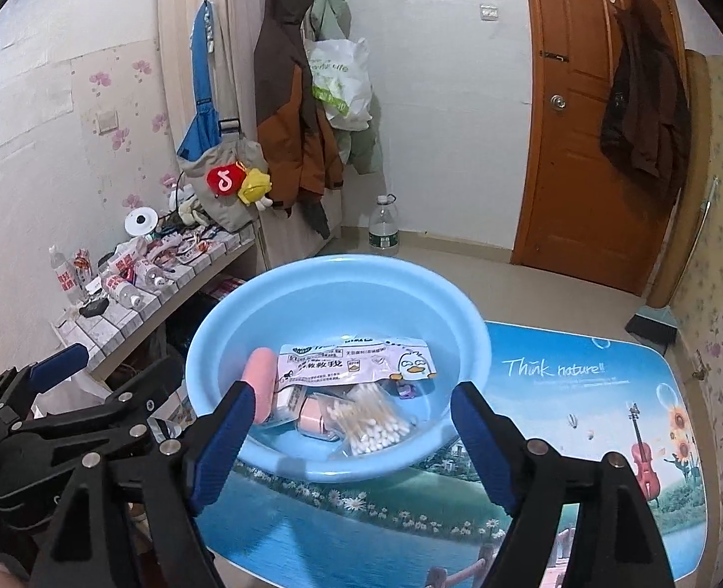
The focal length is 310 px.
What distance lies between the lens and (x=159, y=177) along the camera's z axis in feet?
3.287

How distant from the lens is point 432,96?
120.4cm

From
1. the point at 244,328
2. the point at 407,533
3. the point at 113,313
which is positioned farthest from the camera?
the point at 113,313

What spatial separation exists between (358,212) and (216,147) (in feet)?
3.353

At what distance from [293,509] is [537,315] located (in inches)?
52.00

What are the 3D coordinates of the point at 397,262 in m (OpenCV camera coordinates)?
(0.040, -0.035, 0.337)

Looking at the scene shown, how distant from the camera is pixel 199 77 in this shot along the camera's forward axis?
713 mm

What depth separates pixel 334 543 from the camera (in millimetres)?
180

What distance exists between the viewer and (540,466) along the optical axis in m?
0.061

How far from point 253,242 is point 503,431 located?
1133 millimetres

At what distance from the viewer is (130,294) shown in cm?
65.0

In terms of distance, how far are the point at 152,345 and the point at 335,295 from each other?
0.855 metres

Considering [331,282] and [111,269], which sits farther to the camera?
[111,269]

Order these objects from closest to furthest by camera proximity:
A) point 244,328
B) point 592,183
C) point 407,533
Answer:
point 407,533, point 244,328, point 592,183

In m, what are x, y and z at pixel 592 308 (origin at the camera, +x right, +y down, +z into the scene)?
(1.159, 0.065, 1.205)

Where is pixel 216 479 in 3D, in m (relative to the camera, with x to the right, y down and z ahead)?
(-0.041, 0.053, 0.068)

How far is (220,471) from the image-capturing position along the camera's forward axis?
0.237ft

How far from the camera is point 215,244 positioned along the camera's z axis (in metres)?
0.927

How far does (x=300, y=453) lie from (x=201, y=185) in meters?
0.933

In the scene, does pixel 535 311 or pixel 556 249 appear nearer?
pixel 535 311

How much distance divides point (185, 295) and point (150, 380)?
2.737 feet

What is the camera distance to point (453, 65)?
107.1 centimetres

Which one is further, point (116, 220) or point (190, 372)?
point (116, 220)
